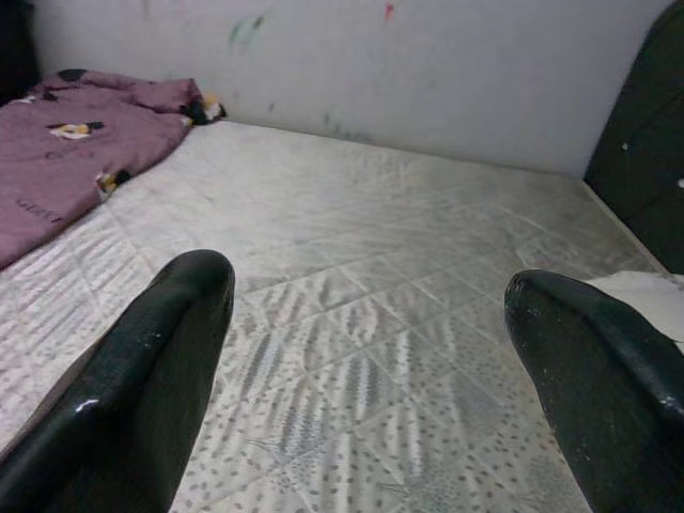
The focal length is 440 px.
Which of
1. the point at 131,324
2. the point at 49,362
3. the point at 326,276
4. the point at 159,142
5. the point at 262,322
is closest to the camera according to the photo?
the point at 131,324

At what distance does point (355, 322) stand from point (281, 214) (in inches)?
13.81

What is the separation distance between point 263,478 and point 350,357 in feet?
0.662

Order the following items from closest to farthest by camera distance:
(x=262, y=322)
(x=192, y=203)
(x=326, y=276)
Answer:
1. (x=262, y=322)
2. (x=326, y=276)
3. (x=192, y=203)

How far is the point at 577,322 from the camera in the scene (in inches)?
2.94

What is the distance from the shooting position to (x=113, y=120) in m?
1.170

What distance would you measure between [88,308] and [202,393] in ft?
2.095

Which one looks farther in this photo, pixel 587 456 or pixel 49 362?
pixel 49 362

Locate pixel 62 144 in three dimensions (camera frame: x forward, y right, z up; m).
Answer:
(1.014, -0.656, 0.259)

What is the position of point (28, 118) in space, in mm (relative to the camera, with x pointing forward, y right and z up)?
(1113, -806, 352)

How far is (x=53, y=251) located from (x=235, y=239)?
29.7cm

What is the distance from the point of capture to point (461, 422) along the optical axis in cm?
53.9

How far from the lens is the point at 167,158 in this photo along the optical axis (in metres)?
1.097

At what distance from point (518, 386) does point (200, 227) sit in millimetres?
619

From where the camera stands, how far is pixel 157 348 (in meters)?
0.065

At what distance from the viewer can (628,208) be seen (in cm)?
107.6

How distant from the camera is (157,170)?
103.1 cm

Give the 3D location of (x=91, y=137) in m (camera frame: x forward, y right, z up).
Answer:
(1.068, -0.620, 0.291)

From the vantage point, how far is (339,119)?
1369mm

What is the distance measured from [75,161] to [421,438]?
0.906m

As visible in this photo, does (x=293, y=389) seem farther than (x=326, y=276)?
No

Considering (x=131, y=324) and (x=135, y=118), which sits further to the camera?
(x=135, y=118)

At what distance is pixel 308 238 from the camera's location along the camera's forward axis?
0.856m
